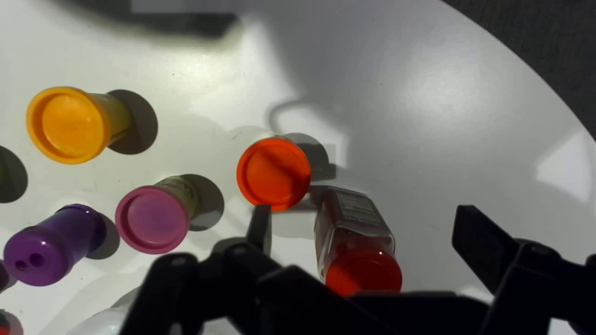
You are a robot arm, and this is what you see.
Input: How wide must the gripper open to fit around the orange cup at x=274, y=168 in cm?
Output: 5.0 centimeters
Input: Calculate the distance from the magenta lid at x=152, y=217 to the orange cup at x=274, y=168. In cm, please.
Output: 9.6 centimeters
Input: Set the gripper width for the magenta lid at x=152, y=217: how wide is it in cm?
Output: 5.0 centimeters
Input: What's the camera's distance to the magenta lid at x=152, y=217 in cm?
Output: 24.5 centimeters
